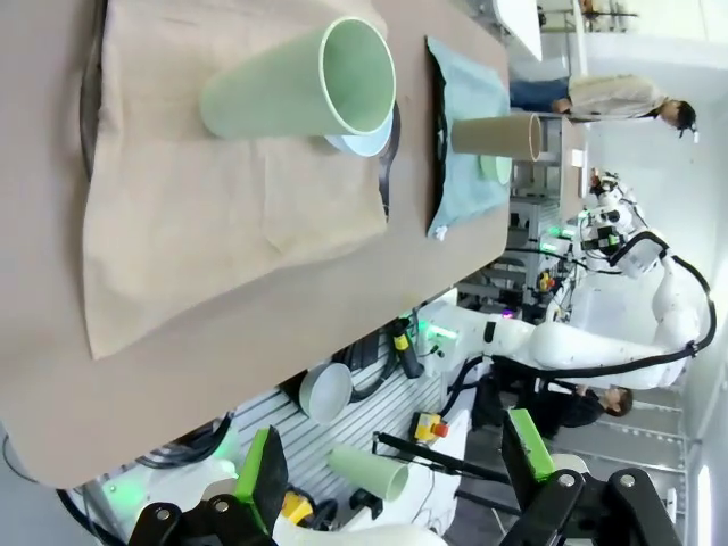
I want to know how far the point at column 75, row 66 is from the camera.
Looks like 22.8 centimetres.
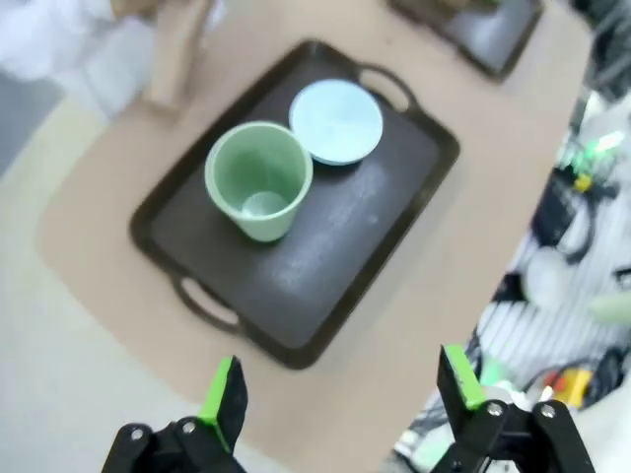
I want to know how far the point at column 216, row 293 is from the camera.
Looks like 42.7 centimetres.
